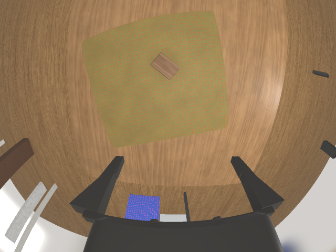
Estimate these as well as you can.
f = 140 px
Does the end effector need a leftward or rightward shift to align with the block seen at column 165, row 66? Answer in a sentence.
Aligning the TCP with the block seen at column 165, row 66 requires a shift to the left.
How deep is the block seen at column 165, row 66 relative to the fingertips, in the gripper's pointing direction? Answer in a sentence.
The forward distance from the fingertips along the gripper's axis to the block seen at column 165, row 66 is 217 mm.
up or down in the picture so the gripper points at the block seen at column 165, row 66
Answer in a sentence.
To point right at the block seen at column 165, row 66, the image-frame shift for the gripper is up.
